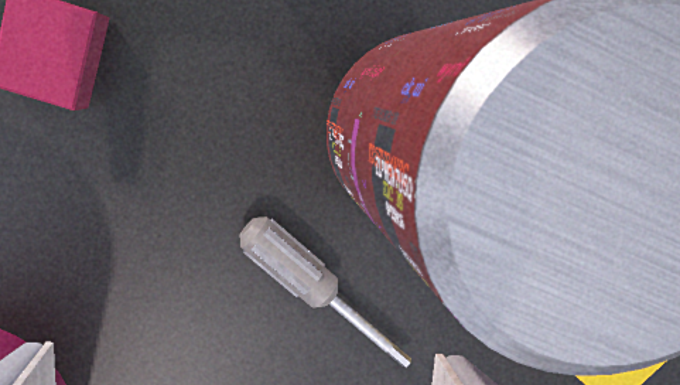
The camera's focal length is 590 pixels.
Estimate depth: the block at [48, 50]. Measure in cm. 17.7
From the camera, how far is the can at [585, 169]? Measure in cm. 9.9
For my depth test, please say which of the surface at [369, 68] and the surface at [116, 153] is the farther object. surface at [116, 153]
